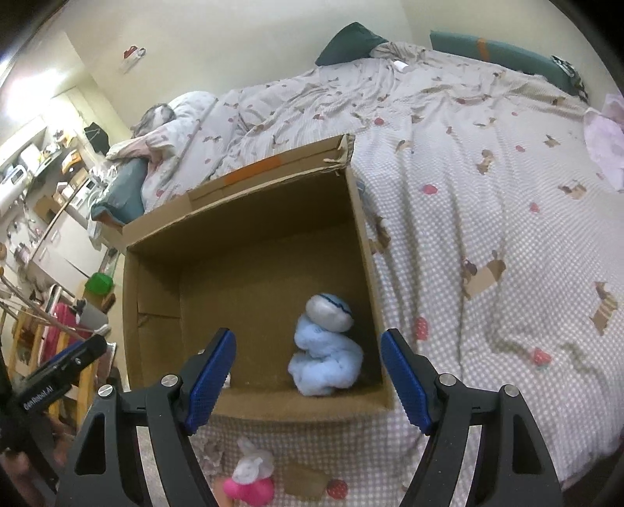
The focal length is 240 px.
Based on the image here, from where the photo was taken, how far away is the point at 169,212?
33.4cm

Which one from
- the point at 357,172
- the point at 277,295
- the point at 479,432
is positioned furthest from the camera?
the point at 357,172

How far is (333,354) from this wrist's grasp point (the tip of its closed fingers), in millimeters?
80

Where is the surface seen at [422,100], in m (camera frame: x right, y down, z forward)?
(0.322, -0.490, 0.506)

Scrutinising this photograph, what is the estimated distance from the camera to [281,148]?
542 millimetres

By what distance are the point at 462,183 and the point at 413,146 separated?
0.130 m

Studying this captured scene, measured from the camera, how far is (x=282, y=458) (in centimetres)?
19.1

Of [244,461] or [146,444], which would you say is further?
[146,444]

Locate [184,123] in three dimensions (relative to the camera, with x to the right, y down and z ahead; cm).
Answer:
(-50.3, -58.6, 73.2)

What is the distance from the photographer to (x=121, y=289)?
58.97 inches

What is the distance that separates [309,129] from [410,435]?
68.0 centimetres

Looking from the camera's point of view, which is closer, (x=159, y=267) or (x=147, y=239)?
(x=147, y=239)

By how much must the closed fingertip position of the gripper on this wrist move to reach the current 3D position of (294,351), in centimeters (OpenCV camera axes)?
(-1.9, 5.3, 12.3)

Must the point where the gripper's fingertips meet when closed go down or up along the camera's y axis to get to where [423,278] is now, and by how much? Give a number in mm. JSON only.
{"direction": "up", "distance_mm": 28}

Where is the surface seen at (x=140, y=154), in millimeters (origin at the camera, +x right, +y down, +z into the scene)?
(-519, -354, 536)

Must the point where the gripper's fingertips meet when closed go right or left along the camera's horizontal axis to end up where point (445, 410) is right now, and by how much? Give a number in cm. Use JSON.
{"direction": "right", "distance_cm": 4.1}

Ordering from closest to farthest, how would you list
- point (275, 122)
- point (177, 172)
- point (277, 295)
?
point (277, 295) < point (177, 172) < point (275, 122)

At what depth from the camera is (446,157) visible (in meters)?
0.324

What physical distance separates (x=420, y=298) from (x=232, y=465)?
0.918ft

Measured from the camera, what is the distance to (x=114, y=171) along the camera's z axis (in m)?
0.552

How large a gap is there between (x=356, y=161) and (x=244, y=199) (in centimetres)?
26.4

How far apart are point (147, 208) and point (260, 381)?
1.837ft

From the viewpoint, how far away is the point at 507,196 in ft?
0.783

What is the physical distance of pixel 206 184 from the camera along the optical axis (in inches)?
14.81

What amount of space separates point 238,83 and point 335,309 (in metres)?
1.652

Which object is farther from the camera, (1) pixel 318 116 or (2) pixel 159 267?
(1) pixel 318 116

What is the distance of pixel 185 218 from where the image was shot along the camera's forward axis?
21.2 cm
